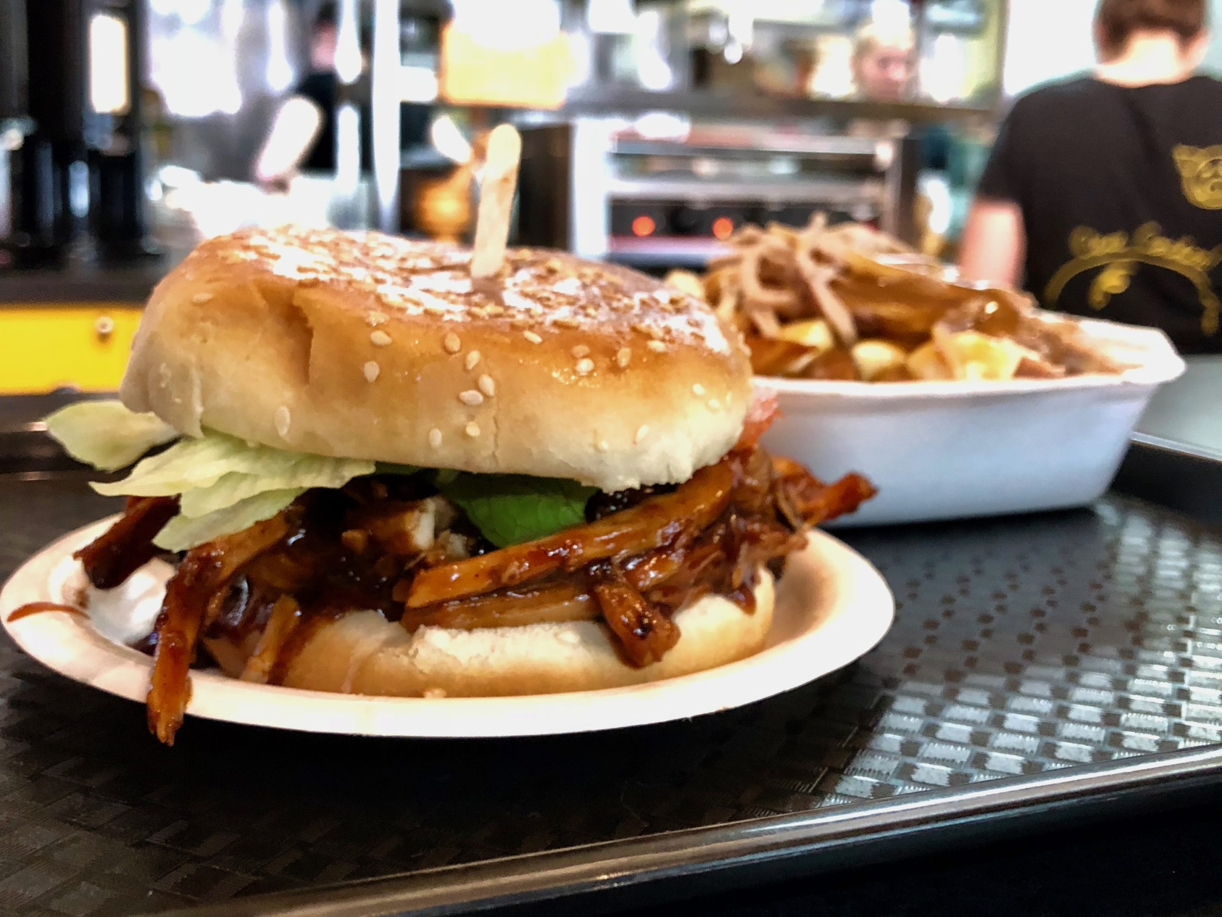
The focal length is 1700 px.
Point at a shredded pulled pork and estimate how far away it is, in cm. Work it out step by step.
Location: (470, 573)
Endpoints: (92, 580), (868, 494)
Span in the image = sqrt((868 - 92)^2 + (580 - 494)^2) = 781 px
Physical span ≈ 13.8 cm
Depth = focal length * physical span / span in the image = 1700 * 13.8 / 781 = 30.0 cm
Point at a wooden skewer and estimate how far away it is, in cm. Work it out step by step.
Location: (495, 201)
Endpoints: (484, 276), (507, 125)
Span in the image = sqrt((507 - 484)^2 + (276 - 125)^2) = 153 px
Physical span ≈ 3.0 cm
Depth = focal length * physical span / span in the image = 1700 * 3.0 / 153 = 33.3 cm
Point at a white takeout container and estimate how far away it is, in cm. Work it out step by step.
Location: (975, 433)
Endpoints: (766, 448), (1181, 370)
Span in the image = sqrt((1181 - 766)^2 + (448 - 370)^2) = 422 px
Physical span ≈ 10.2 cm
Depth = focal length * physical span / span in the image = 1700 * 10.2 / 422 = 41.1 cm
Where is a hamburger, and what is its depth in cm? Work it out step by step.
Location: (439, 474)
Endpoints: (48, 424), (867, 498)
Span in the image = sqrt((867 - 48)^2 + (498 - 424)^2) = 822 px
Physical span ≈ 14.4 cm
Depth = focal length * physical span / span in the image = 1700 * 14.4 / 822 = 29.8 cm
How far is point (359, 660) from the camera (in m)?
0.292
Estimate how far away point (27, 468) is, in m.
0.431
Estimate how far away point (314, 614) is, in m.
0.298
